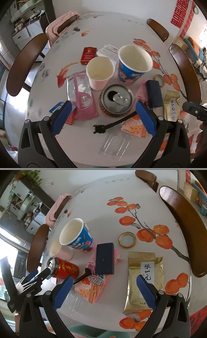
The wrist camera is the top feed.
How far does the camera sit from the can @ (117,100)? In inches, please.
5.0 inches
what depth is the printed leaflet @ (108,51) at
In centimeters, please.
28.2 centimeters
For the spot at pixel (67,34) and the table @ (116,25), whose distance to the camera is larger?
the table @ (116,25)
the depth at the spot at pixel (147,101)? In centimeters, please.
21.0 centimeters
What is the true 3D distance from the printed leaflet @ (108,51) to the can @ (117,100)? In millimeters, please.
211 millimeters
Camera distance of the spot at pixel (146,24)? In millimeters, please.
637 millimeters
